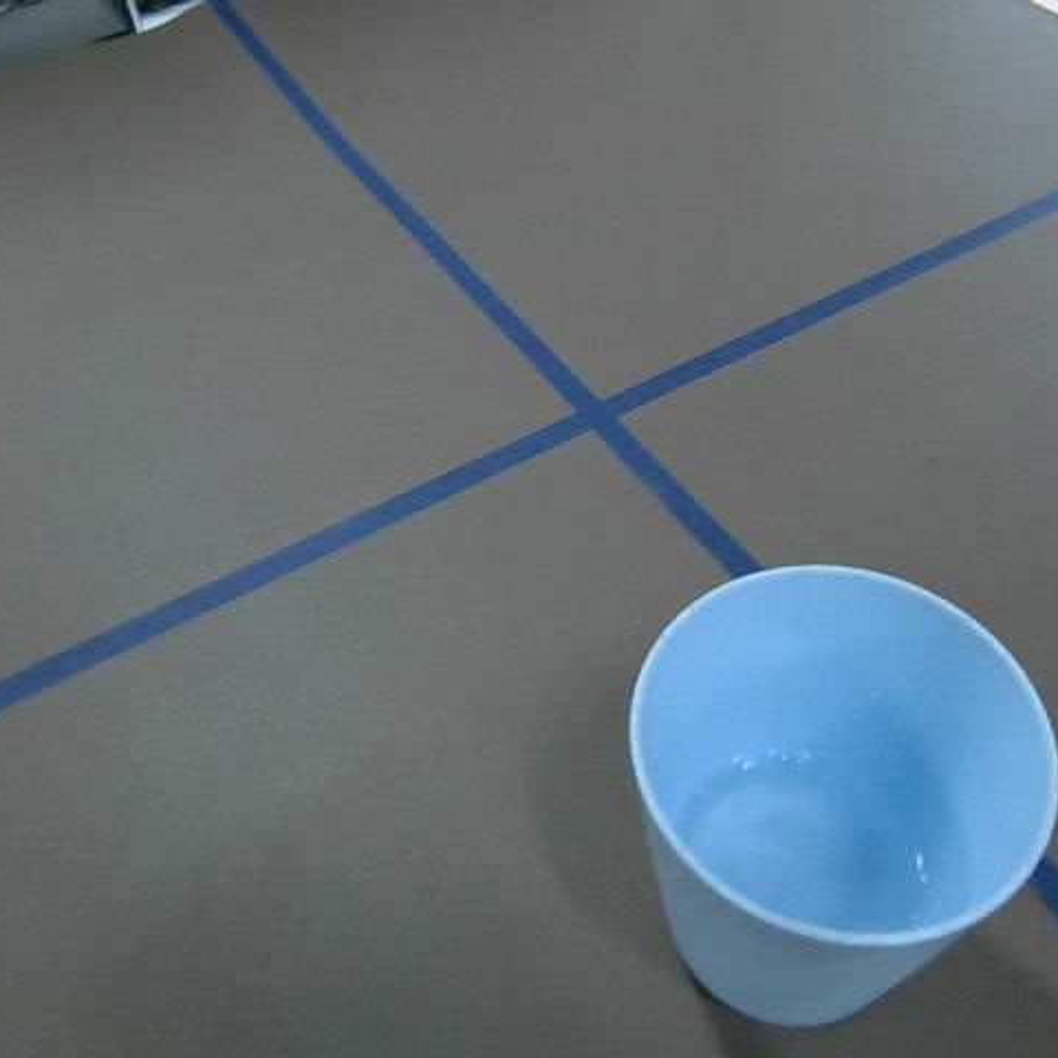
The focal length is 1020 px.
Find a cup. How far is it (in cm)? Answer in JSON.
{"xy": [843, 748], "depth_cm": 23.7}
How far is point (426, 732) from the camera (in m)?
0.28
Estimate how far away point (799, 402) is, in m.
0.38
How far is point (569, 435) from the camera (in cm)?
36.9
